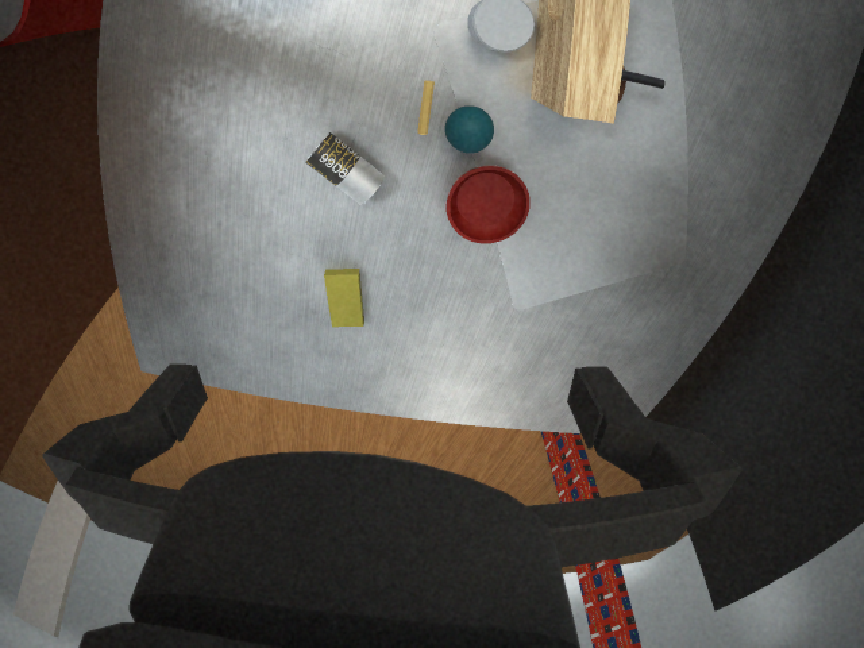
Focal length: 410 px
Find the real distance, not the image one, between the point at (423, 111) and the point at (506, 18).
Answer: 10.4 centimeters
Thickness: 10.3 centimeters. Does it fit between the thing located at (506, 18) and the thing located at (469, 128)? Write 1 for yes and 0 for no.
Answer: 0
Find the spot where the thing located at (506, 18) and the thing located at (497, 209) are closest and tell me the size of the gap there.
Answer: 9.8 centimeters
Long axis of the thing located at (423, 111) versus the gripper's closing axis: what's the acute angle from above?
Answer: 84 deg
